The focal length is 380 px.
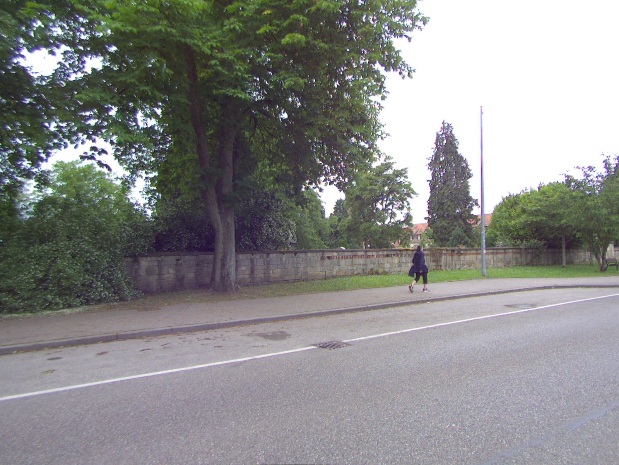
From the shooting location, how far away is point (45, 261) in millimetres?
9394

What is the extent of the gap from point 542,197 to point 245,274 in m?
22.8

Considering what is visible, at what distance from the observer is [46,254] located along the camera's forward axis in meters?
9.34

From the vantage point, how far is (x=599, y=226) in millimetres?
21735

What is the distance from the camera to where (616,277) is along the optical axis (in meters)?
17.3

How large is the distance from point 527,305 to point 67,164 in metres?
60.2

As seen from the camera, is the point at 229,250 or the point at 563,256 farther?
the point at 563,256

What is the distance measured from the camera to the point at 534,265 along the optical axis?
2450 cm

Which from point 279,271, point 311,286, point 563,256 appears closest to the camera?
point 311,286

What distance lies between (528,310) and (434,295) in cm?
316

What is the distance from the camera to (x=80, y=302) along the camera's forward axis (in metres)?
9.72

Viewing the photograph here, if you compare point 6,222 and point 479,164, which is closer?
point 6,222

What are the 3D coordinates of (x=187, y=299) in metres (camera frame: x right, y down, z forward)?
(-3.33, 1.76, 10.29)

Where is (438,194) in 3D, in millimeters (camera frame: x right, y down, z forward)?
(18664, -5263, 56199)

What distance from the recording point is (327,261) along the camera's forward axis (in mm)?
17460

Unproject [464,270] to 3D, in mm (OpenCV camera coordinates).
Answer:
(8016, 1898, 20112)

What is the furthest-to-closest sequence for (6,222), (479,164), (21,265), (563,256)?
(563,256), (479,164), (6,222), (21,265)

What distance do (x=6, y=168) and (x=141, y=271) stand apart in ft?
20.0

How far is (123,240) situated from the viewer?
37.4 ft

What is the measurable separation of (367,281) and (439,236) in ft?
152

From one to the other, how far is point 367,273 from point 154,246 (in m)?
9.15

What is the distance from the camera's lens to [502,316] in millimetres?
8588
